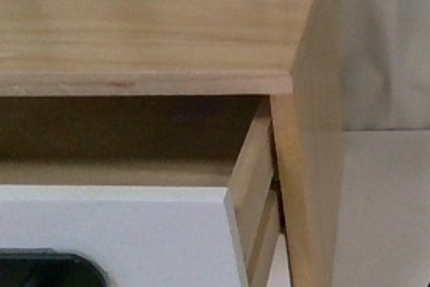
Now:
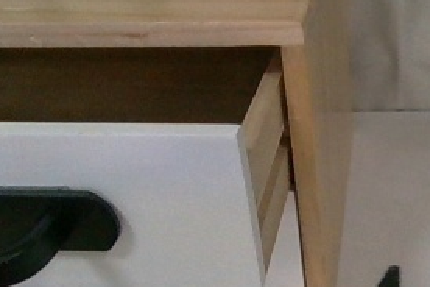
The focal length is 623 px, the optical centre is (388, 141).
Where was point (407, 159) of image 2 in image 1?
[399, 182]
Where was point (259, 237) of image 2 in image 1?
out of view
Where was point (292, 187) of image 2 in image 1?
[282, 230]
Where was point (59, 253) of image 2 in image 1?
out of view
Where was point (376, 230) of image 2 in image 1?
[368, 257]
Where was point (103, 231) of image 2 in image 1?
out of view
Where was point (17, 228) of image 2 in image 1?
out of view
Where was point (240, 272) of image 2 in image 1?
out of view
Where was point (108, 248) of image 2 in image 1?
out of view
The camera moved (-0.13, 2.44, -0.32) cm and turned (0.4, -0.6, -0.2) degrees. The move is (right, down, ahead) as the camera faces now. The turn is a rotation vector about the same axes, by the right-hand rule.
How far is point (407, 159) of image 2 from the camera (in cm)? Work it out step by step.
Same point in image 1: (399, 182)
Lens distortion: small
Corrected for the turn = (399, 182) rotated by (-0.4, 0.6, 0.2) degrees = (405, 186)
Disparity in y = 186 - 159 = 27 px
Pixels from centre = 186 - 141 = 45 px
Depth = (focal length · move down - pixels from centre · move ahead) / disparity = (623 · 2.44 - 45 · (-0.32)) / 27 = (1520.12 - (-14.4)) / 27 = 1534.52 / 27 = 56.8 cm
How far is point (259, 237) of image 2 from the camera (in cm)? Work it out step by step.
Same point in image 1: out of view, so can't triangulate
Depth ≈ 25.7 cm
